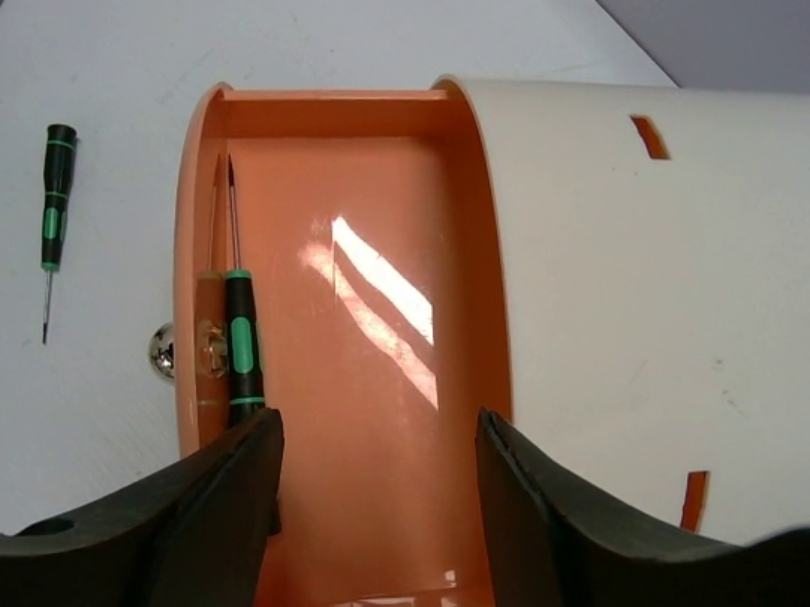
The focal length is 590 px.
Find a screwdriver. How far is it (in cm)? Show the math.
Position in the image: (62, 138)
Endpoints: (41, 337), (63, 124)
Size in the image = sqrt((63 - 41)**2 + (337 - 124)**2) = 214 px
True size ~ 14.4 cm
Distance from the camera = focal length * true size / size in the image = 590 * 14.4 / 214 = 39.7 cm
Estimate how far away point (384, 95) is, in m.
0.215
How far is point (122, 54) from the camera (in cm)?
41.8
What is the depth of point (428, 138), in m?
0.238
